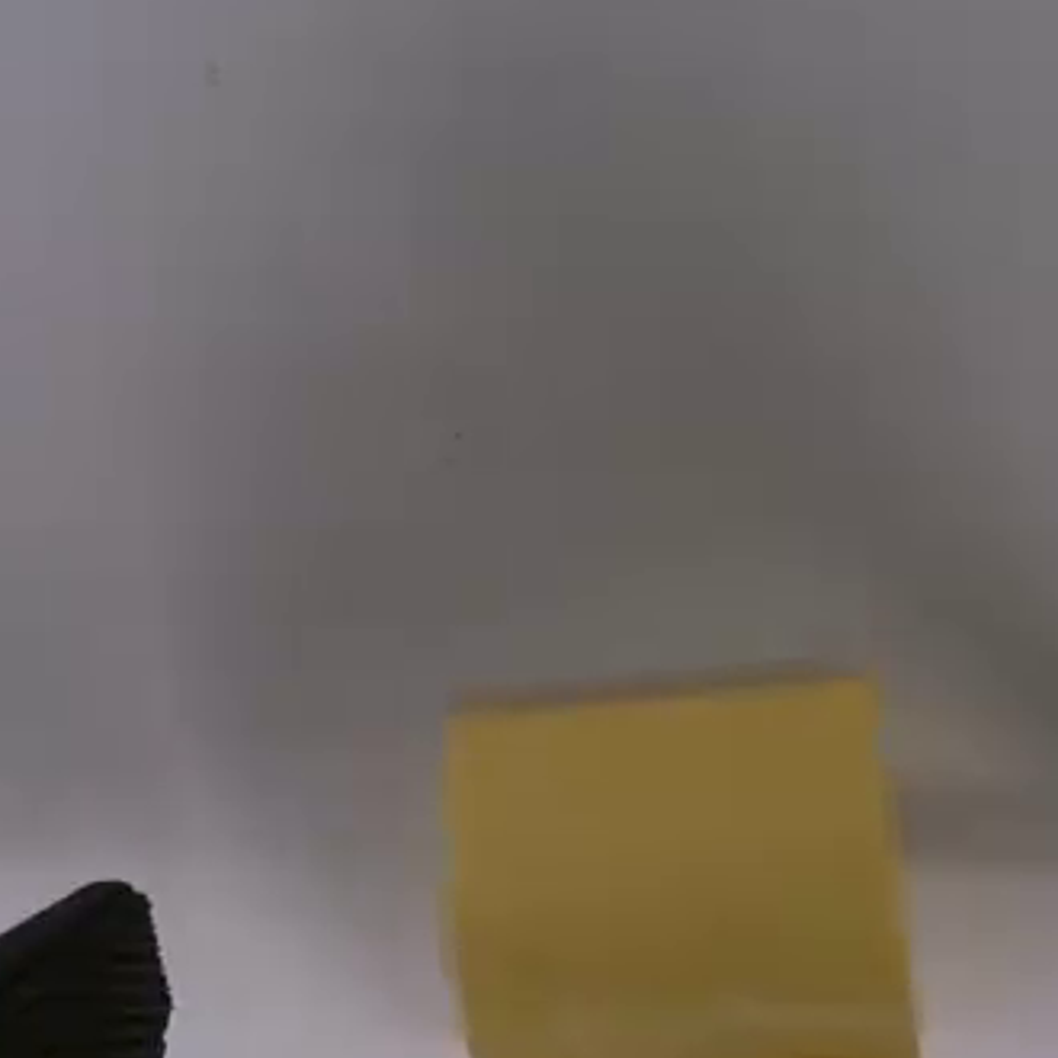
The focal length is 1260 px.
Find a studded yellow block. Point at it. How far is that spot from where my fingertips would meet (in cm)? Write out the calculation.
Where the fingertips would meet: at (724, 947), depth ~ 9.5 cm
Studded yellow block: at (687, 889), depth ~ 8.6 cm
Ahead = object depth - fingertip depth = 8.6 - 9.5 = -0.9 cm
Right of the fingertips ~ -0.3 cm
Down from the fingertips ~ -0.7 cm
Total distance = sqrt(ahead**2 + right**2 + down**2) = sqrt((-0.9)**2 + (-0.3)**2 + (-0.7)**2) = 1.2 cm
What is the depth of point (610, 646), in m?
0.093
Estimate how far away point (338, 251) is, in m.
0.075
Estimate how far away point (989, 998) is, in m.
0.116
